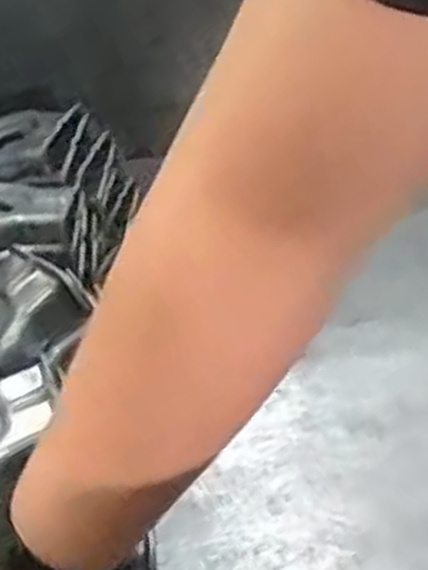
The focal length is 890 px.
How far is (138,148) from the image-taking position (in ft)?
3.550

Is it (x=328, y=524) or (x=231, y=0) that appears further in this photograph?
(x=231, y=0)

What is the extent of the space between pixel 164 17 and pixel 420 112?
29.55 inches

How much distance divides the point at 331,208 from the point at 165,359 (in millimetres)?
76

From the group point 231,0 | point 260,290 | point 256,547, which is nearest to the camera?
point 260,290

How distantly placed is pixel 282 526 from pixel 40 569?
0.345 m

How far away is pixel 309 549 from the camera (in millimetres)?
657

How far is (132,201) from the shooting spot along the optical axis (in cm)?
90.1

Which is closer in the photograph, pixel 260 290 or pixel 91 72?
pixel 260 290

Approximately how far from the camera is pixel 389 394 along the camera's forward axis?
29.51 inches

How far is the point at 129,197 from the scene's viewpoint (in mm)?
902

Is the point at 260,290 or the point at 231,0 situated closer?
the point at 260,290

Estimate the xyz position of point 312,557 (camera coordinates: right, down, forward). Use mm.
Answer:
(73, 202, 652)

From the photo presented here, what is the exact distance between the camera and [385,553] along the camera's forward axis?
2.142 ft

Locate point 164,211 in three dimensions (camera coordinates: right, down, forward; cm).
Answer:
(-1.8, -2.6, 32.2)

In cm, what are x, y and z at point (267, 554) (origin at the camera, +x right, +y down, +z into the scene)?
(4.0, 20.0, 65.4)

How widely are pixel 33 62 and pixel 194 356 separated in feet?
2.458

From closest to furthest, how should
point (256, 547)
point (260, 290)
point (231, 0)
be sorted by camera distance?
point (260, 290) < point (256, 547) < point (231, 0)

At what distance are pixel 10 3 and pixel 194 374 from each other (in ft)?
2.366

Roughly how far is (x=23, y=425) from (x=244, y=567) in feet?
0.660

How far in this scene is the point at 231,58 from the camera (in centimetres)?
30.8

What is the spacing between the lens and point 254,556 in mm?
652

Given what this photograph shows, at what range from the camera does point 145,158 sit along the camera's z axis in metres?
1.068
